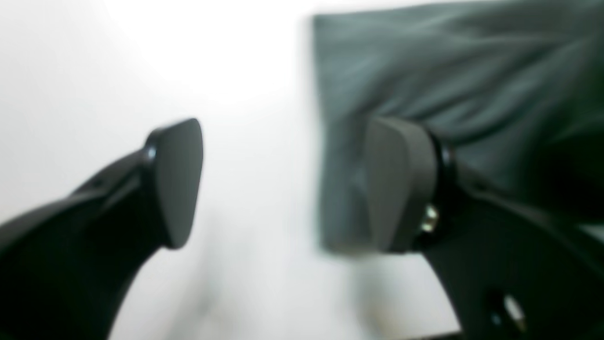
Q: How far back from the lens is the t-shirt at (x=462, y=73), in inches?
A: about 6.5 inches
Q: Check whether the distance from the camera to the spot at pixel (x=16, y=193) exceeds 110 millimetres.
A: yes
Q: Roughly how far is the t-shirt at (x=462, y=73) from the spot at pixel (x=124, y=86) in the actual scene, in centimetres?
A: about 17.8 centimetres
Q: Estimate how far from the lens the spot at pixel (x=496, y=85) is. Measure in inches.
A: about 6.6 inches
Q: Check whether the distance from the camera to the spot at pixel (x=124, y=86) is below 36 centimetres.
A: yes
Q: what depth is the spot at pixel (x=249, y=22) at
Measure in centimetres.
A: about 17.0 centimetres
